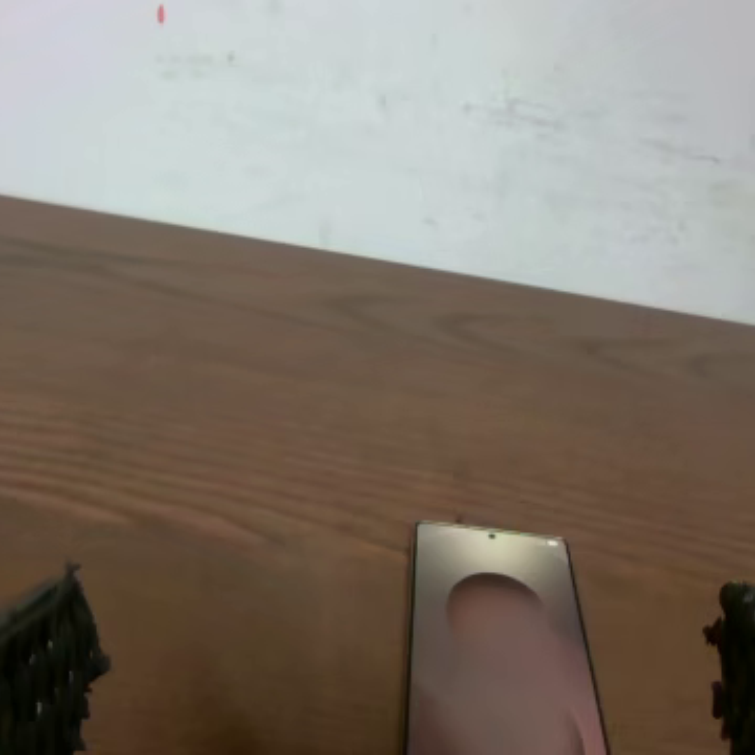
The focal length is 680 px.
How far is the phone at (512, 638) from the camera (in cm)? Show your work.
Actual size ≈ 7.8 cm
Edges: (410, 638), (586, 638)
Apparent size = 586 - 410 = 176 px
Depth = focal length × actual size / apparent size = 680 × 7.8 / 176 = 30.1 cm
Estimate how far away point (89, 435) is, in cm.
35.4
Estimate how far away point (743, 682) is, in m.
0.090
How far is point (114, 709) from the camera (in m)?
0.239
